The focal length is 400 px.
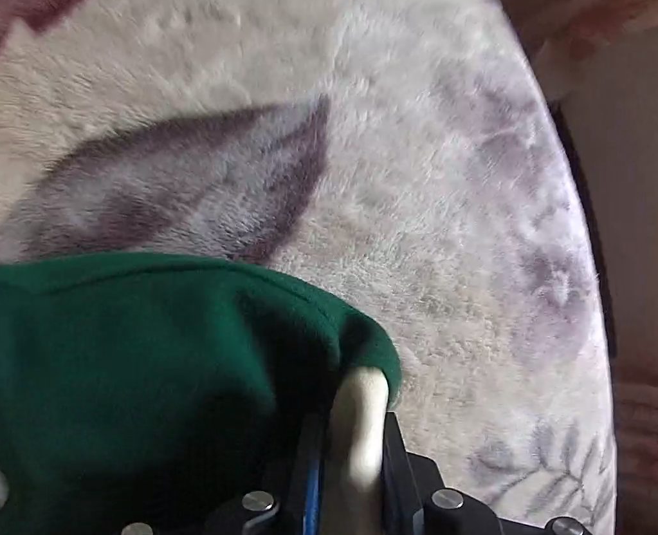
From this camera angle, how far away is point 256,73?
223 millimetres

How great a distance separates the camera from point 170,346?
0.409ft

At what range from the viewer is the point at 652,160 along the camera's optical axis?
716mm

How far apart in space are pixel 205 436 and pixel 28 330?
0.255ft

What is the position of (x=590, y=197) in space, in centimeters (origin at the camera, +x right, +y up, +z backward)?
(72.3, 22.0, -92.7)

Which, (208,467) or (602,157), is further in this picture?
(602,157)

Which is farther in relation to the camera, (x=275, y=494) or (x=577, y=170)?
(x=577, y=170)

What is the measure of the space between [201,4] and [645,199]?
3.423 ft

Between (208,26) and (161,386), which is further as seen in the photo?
(208,26)

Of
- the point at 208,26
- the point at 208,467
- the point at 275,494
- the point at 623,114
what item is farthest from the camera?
the point at 623,114

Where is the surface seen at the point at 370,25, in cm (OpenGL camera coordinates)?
(3.0, 19.0, -26.5)

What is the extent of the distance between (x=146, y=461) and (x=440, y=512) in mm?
102

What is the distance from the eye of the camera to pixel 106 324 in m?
0.122

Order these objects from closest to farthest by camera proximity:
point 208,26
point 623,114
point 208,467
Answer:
point 208,467
point 208,26
point 623,114

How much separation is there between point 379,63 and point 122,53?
0.576 feet

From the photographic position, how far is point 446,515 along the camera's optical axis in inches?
2.60

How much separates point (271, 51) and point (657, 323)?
110.9cm

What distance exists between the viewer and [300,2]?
24.4 cm

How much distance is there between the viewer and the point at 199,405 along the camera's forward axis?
0.406ft

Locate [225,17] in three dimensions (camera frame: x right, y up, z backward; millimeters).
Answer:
(-69, 168, -219)

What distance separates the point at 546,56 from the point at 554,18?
4.32 inches

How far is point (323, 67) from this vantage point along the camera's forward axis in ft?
0.797

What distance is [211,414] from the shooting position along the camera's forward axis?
0.408ft
